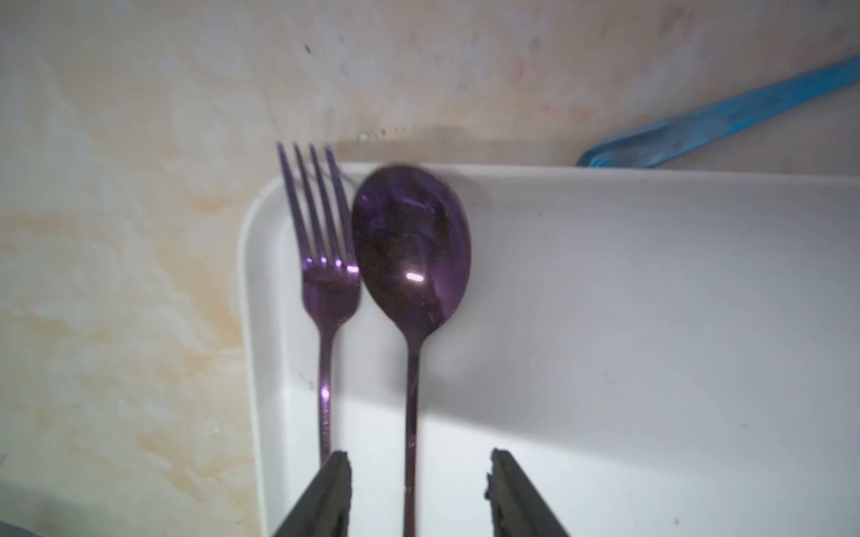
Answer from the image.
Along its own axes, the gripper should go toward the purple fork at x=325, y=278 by 3.4 cm to the left and 4.2 cm up.
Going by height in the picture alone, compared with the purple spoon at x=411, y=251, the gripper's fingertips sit lower.
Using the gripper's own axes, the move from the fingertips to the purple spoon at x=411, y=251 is 0.5 cm to the left, 5.5 cm up and 1.8 cm forward.
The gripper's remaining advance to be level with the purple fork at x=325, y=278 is 2.7 cm.
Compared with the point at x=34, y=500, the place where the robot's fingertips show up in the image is higher.
